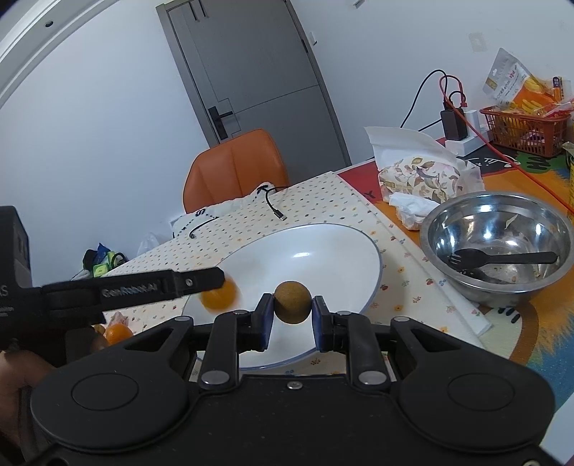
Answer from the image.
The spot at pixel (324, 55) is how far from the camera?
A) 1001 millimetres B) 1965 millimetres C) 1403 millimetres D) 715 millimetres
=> C)
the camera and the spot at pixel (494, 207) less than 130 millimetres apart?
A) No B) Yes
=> A)
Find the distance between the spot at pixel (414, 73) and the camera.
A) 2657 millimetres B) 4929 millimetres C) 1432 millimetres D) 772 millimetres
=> D)
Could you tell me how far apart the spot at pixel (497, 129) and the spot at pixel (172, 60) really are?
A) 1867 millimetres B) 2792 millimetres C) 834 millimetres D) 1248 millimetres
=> A)
